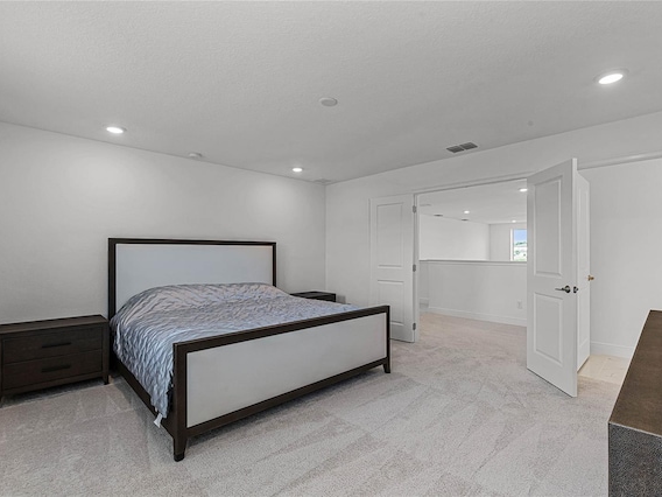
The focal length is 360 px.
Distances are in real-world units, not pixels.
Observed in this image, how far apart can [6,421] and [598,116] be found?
17.0ft

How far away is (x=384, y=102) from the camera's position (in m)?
2.76

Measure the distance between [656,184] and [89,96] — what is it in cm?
554

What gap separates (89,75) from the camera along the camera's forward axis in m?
2.40

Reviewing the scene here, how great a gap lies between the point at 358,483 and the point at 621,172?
4378mm

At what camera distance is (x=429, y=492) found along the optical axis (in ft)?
5.90

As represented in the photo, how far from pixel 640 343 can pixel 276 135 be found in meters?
3.25

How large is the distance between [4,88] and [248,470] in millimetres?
3089

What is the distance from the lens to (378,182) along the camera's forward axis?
17.2ft

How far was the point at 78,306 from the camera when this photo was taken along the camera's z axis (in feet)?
12.1

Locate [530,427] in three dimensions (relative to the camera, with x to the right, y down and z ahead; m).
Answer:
(1.38, 1.23, 2.42)

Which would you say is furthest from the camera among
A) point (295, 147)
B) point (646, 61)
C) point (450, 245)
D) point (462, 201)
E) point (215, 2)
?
point (450, 245)

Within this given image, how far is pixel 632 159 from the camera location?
301cm

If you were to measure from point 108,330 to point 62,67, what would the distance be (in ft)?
7.24

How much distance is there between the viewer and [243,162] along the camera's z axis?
15.2 ft

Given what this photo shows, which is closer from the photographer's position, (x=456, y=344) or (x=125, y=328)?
(x=125, y=328)

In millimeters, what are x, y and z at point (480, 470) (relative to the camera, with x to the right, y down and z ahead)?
(837, 1239, 1974)

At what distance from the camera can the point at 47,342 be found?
3.09m

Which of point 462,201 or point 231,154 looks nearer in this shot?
point 231,154

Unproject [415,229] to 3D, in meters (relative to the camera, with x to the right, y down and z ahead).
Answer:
(1.16, -0.26, 4.87)

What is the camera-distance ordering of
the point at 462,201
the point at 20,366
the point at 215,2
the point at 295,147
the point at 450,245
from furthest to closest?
the point at 450,245, the point at 462,201, the point at 295,147, the point at 20,366, the point at 215,2

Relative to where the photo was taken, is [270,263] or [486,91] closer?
[486,91]

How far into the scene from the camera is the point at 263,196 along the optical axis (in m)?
5.21
